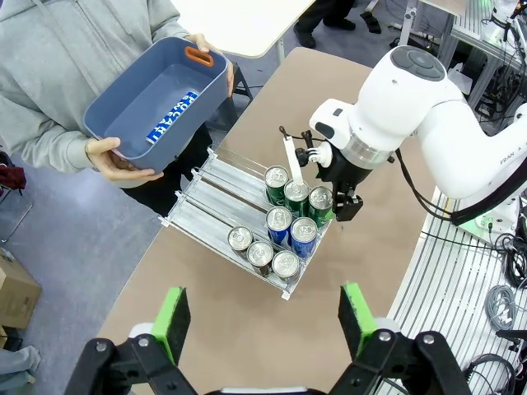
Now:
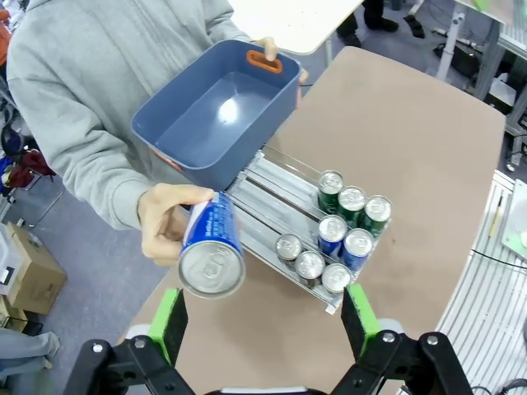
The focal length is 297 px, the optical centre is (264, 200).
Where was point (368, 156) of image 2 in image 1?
hidden
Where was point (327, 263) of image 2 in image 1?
[276, 251]
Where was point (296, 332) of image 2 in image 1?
[255, 319]
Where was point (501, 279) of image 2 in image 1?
[457, 259]
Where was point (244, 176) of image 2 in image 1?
[199, 177]
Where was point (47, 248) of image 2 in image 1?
[20, 263]
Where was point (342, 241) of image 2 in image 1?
[288, 229]
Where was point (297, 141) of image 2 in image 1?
[248, 141]
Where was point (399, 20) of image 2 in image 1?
[356, 17]
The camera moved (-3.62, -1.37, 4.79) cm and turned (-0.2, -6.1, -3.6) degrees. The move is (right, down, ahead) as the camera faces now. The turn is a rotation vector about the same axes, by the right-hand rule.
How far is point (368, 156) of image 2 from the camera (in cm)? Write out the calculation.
Match in image 1: hidden, so can't triangulate
Estimated depth ≈ 72.3 cm
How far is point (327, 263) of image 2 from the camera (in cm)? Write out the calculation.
Match in image 1: (276, 251)
Lens distortion: small
Without the rotation = (276, 251) rotated by (0.2, 6.1, 3.6) degrees = (305, 252)
Shift in x = 305 - 327 = -22 px
Pixels from centre = 305 - 264 = 41 px
Depth = (focal length · move right - pixels from centre · move ahead) / shift = (297 · (-3.62) - 41 · 4.79) / (-22) = (-1075.14 - 196.39) / (-22) = -1271.53 / (-22) = 57.8 cm
